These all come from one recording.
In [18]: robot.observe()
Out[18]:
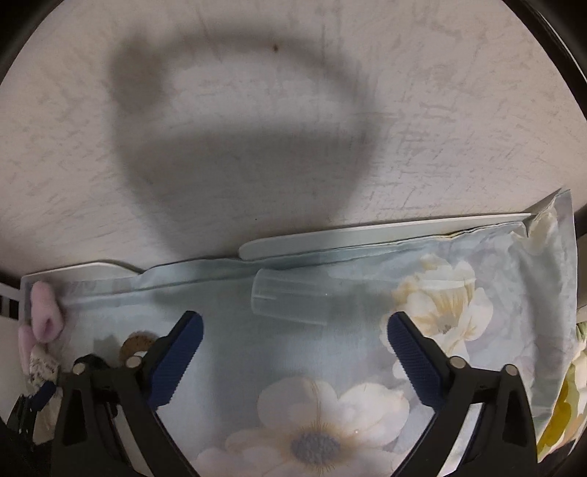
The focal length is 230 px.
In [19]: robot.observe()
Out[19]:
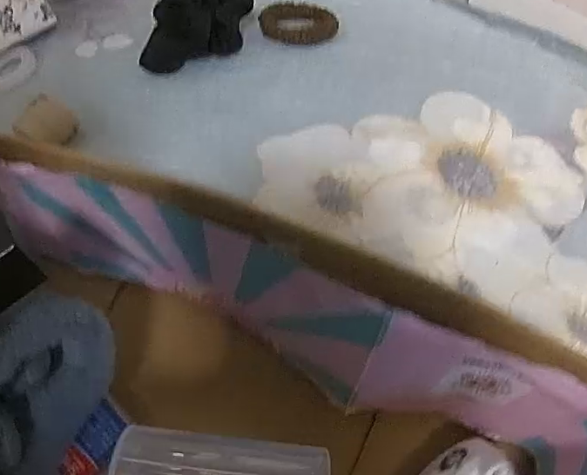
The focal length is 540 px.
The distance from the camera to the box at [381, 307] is 15.0 cm.
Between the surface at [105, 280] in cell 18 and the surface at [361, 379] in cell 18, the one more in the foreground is the surface at [361, 379] in cell 18.
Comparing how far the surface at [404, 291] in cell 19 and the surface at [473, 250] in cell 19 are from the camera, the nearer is the surface at [404, 291] in cell 19.
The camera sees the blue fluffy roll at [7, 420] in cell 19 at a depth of 15.4 cm.
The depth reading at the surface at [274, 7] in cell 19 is 34.2 cm.
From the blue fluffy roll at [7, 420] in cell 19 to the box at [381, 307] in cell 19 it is 12.7 cm.
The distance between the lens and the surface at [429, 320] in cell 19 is 15.0 cm.
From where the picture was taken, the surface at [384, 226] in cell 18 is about 14.0 cm away.
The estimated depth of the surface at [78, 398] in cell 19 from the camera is 17.1 cm.
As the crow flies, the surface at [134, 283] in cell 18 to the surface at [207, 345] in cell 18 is 9.6 cm.
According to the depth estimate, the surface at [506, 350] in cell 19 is 14.3 cm from the camera.
